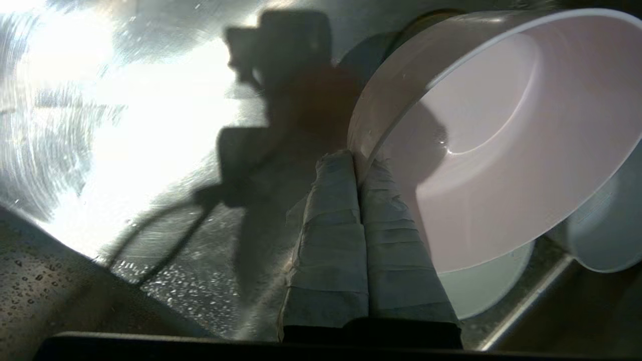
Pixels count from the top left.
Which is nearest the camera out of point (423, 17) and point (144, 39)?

Point (144, 39)

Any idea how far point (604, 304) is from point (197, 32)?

16.1 in

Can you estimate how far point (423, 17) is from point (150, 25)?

7.1 in

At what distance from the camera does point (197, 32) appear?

7.6 in

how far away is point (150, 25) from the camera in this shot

7.2 in

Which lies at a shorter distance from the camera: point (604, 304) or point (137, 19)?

Point (137, 19)

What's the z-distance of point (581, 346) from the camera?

11.6 in

